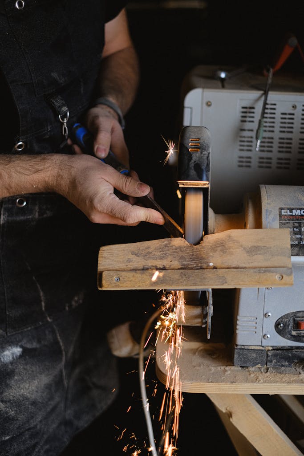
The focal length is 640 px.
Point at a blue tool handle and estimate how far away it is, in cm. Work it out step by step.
Pixel: (88, 147)
Edge pixels: (71, 129), (128, 173)
Size in pixels = √((128 - 71)² + (173 - 129)²) = 72 px
True size ≈ 12.5 cm
Depth = focal length · true size / size in pixels = 640 · 12.5 / 72 = 111.1 cm
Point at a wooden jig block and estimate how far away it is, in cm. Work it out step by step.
Pixel: (200, 262)
Edge pixels: (97, 269), (290, 257)
Size in pixels = √((290 - 97)² + (269 - 257)²) = 193 px
True size ≈ 25.5 cm
Depth = focal length · true size / size in pixels = 640 · 25.5 / 193 = 84.6 cm
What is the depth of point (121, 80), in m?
1.310
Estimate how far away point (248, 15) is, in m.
1.477
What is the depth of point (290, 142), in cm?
108.2
